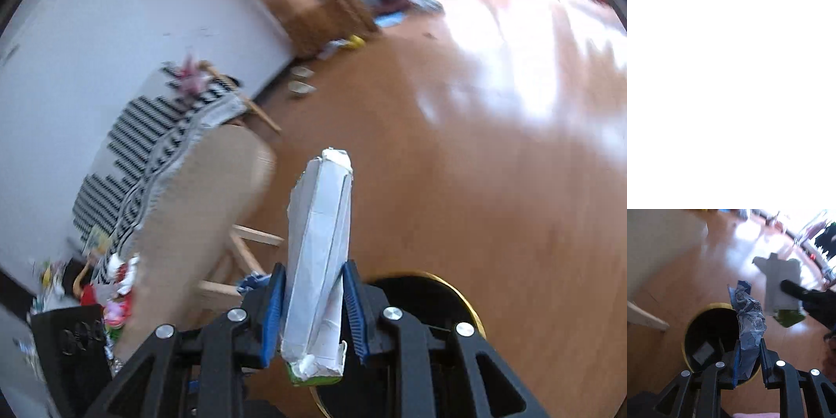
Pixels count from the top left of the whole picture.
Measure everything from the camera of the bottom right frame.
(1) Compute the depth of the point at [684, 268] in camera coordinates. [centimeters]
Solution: about 66.1 centimeters
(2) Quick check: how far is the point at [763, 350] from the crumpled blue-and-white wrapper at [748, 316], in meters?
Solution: about 0.043 meters
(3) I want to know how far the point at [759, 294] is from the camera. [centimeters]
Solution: about 84.7 centimeters
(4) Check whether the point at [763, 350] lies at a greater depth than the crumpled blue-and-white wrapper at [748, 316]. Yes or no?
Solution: no
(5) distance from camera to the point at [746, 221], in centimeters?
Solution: about 144.6 centimeters
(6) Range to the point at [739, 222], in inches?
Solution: about 52.1 inches
